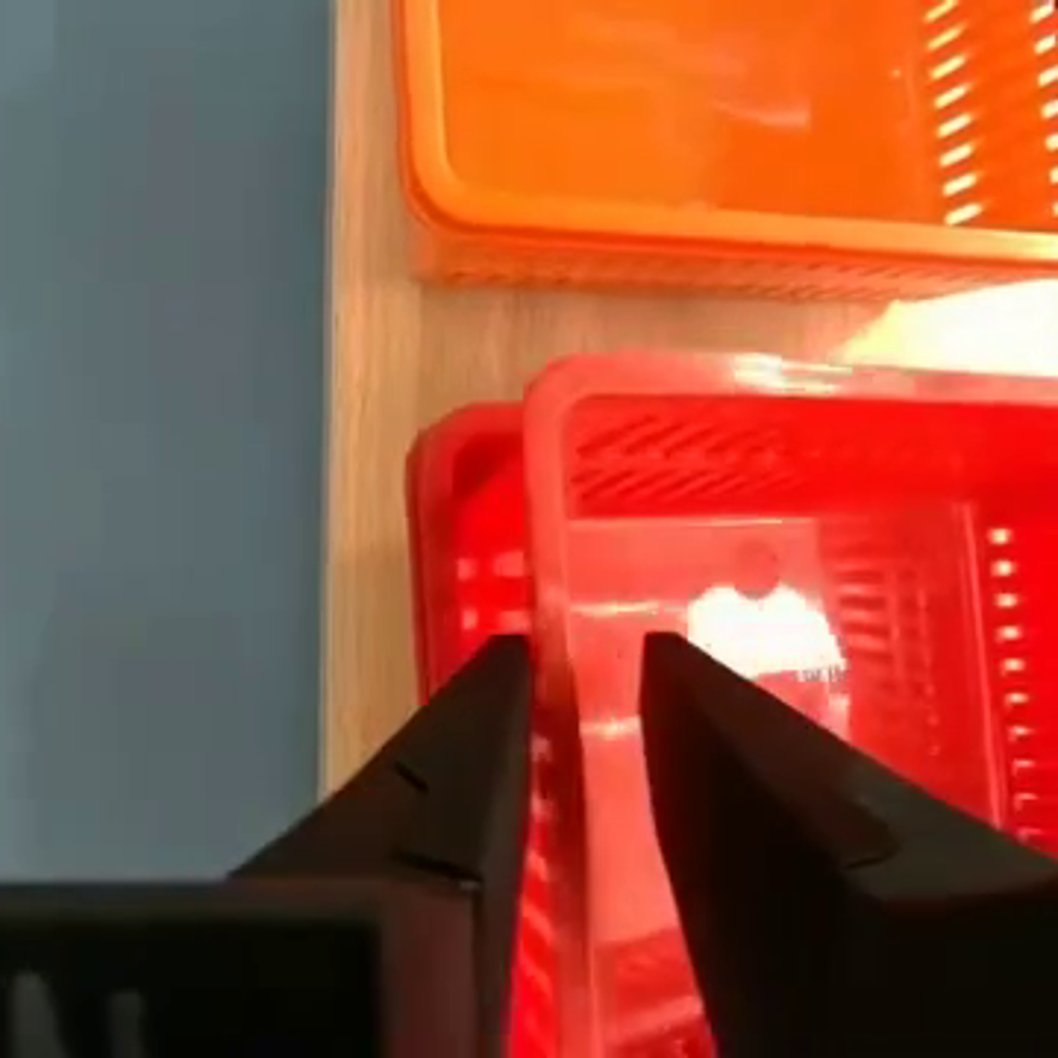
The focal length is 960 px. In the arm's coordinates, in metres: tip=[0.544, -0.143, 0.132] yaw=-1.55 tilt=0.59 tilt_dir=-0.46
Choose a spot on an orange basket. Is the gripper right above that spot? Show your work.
Orange basket: at (812, 148)
Where the gripper would land: (403, 680)
Gap right in the image ≈ 0.083 m
Gap up in the image ≈ 0.122 m
Image right, in the arm's axes = (cos(yaw), sin(yaw)) = (cos(-1.55), sin(-1.55)) = (0.021, -1.000)
Image up, in the arm's axes = (-sin(yaw), cos(yaw)) = (1.000, 0.021)
Move = gap right × image right + gap up × image up = 0.083 × (0.021, -1.000) + 0.122 × (1.000, 0.021) = (0.124, -0.080) m
Target = tip + move = (0.544, -0.143) + (0.124, -0.080) = (0.668, -0.223) m
Distance to move = √(0.124² + (-0.080)²) = 0.148 m
Lined up (within 0.02 m)? 0.148 ≥ 0.02, so no
